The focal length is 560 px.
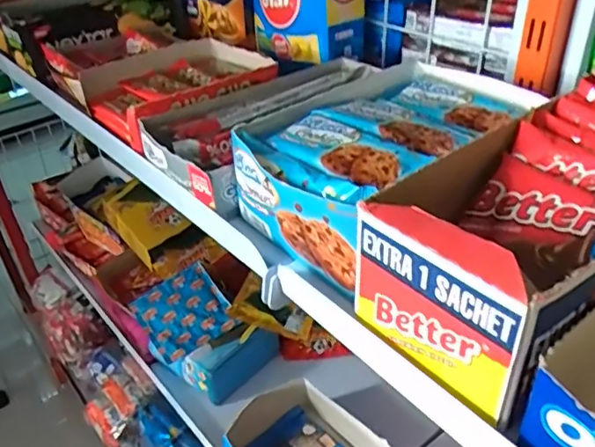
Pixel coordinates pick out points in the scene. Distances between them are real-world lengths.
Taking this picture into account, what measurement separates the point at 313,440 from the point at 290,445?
0.032 metres

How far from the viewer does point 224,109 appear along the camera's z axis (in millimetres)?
513

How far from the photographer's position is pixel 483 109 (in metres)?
0.412

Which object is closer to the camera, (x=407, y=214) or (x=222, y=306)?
(x=407, y=214)

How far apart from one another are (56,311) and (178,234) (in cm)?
47.9

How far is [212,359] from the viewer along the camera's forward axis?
74.4 cm

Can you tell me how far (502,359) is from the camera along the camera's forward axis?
0.782ft

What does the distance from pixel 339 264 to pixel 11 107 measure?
7.878 feet

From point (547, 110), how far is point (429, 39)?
0.763 feet

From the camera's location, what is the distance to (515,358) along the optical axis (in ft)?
0.766

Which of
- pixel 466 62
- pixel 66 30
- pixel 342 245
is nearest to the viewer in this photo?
pixel 342 245

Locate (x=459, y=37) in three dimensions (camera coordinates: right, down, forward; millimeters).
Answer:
(158, -182, 545)

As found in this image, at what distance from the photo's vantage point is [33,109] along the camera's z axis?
2319 mm

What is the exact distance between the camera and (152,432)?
0.992 meters

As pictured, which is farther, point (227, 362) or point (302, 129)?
point (227, 362)

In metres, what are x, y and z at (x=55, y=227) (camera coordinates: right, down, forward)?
(-0.467, 0.008, 1.081)

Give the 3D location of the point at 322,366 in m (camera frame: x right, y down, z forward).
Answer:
(0.036, 0.208, 0.812)

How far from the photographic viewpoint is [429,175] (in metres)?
0.310

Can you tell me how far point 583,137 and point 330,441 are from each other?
0.499 meters

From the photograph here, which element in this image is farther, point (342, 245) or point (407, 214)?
point (342, 245)

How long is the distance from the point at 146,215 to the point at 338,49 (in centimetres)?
43.1

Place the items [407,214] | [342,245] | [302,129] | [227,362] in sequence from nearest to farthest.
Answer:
[407,214] < [342,245] < [302,129] < [227,362]

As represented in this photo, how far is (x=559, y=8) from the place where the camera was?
43.7 cm
